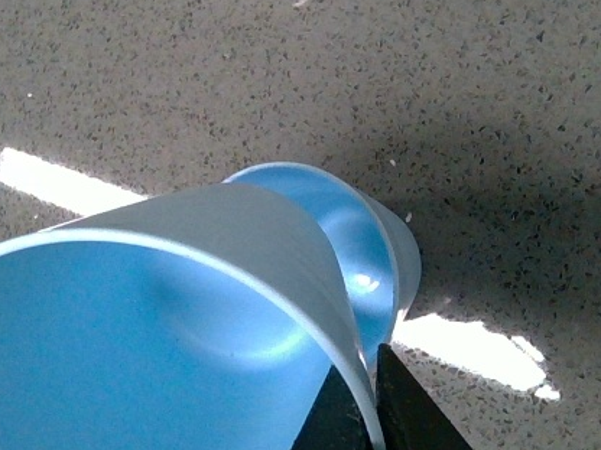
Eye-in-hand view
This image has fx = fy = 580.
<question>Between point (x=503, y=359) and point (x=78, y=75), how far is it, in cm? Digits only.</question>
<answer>26.4</answer>
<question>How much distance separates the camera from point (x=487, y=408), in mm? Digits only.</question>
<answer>236</answer>
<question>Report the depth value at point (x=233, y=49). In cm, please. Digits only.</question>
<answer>28.2</answer>
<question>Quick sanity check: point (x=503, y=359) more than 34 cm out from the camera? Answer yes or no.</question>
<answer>No.</answer>
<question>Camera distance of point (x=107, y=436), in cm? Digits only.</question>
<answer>12.9</answer>
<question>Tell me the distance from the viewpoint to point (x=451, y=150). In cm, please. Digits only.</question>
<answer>24.1</answer>
